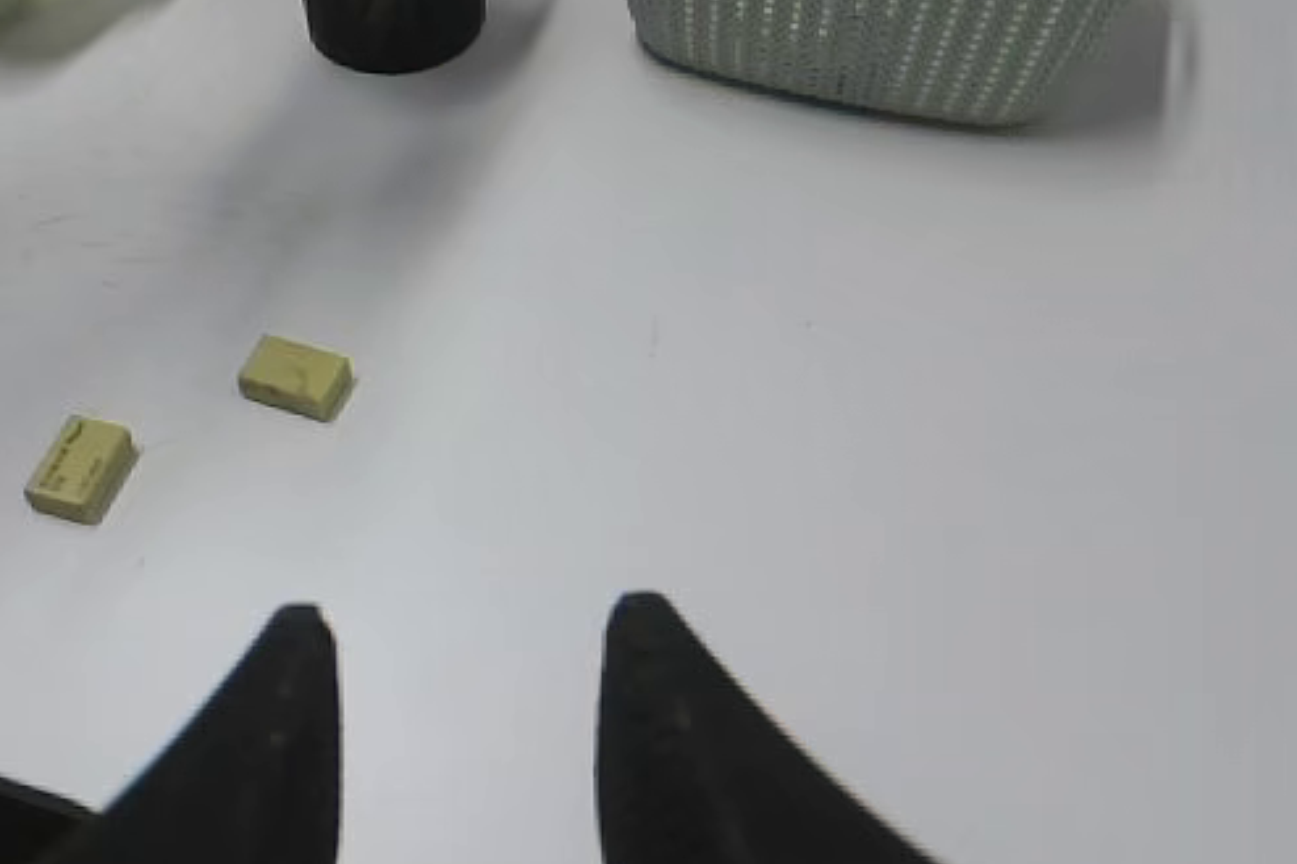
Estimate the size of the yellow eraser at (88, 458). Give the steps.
Actual size ≈ 3.3 cm
Edge pixels: (57, 515), (108, 424)
Size in pixels = √((108 - 57)² + (515 - 424)²) = 104 px
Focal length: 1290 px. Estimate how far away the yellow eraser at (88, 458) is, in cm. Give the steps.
Depth = focal length · actual size / size in pixels = 1290 · 3.3 / 104 = 40.9 cm
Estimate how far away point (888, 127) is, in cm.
50.7
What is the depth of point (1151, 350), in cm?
43.2
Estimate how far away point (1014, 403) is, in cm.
41.9
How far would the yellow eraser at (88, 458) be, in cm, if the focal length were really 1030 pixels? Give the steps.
Depth = focal length · actual size / size in pixels = 1030 · 3.3 / 104 = 32.7 cm
